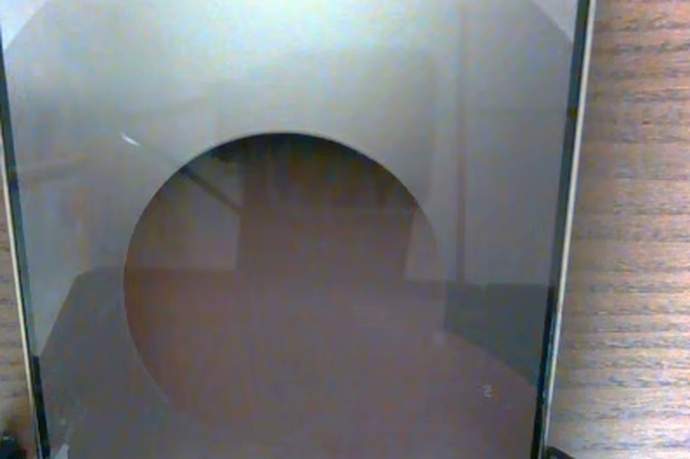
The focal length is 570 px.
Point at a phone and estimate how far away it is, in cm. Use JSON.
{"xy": [290, 129], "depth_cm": 7.7}
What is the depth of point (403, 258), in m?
0.082
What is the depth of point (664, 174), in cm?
8.5
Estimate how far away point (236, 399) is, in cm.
8.7
